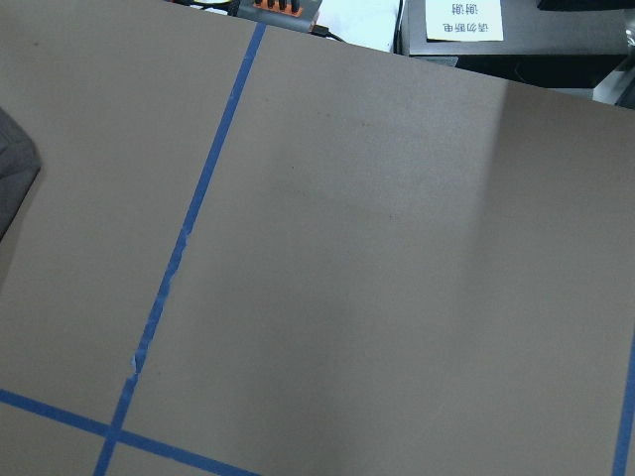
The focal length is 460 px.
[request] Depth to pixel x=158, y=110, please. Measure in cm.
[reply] It's roughly 44.4 centimetres from the lens.
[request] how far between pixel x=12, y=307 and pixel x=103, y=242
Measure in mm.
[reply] They're about 98 millimetres apart.
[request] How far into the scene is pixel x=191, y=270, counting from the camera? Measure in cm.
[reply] Maybe 41.0 centimetres.
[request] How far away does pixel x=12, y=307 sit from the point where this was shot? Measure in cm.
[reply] Roughly 40.9 centimetres from the viewpoint.
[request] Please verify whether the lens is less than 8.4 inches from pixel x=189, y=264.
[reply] no
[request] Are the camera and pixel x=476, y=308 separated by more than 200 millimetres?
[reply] yes
